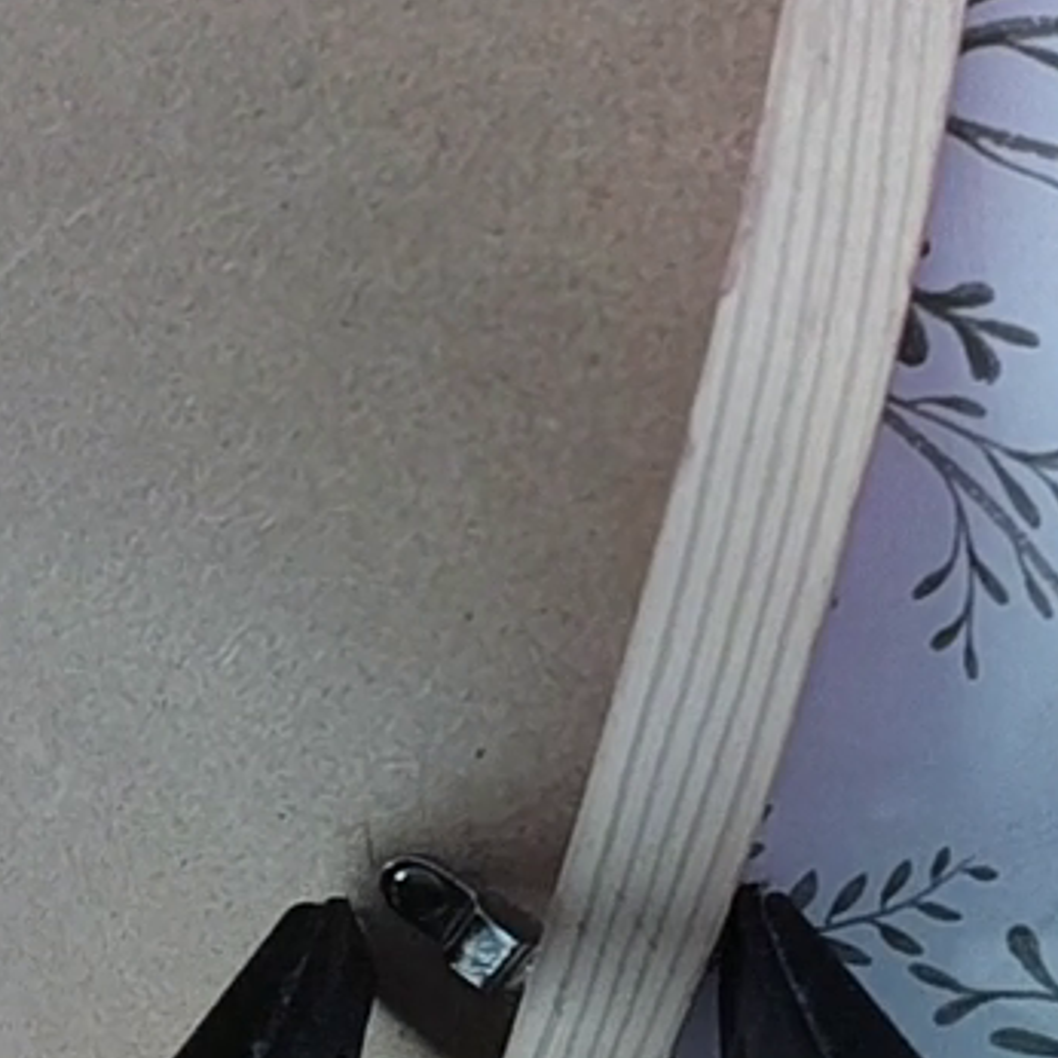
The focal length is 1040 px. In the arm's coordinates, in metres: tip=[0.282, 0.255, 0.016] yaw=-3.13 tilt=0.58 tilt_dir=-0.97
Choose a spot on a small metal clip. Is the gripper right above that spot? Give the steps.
Small metal clip: pixel (487, 937)
Going straight down, the gripper lands at: (536, 947)
Offset right in the image ≈ -0.007 m
Offset up in the image ≈ -0.002 m
Image right, in the arm's axes = (cos(yaw), sin(yaw)) = (cos(-3.13), sin(-3.13)) = (-1.000, -0.012)
Image up, in the arm's axes = (-sin(yaw), cos(yaw)) = (0.012, -1.000)
Move = offset right × image right + offset up × image up = -0.007 × (-1.000, -0.012) + (-0.002) × (0.012, -1.000) = (0.007, 0.002) m
Goal = tip + move = (0.282, 0.255) + (0.007, 0.002) = (0.289, 0.257) m
Distance to move = √(0.007² + 0.002²) = 0.007 m
Lined up (within 0.02 m)? 0.007 < 0.02, so yes
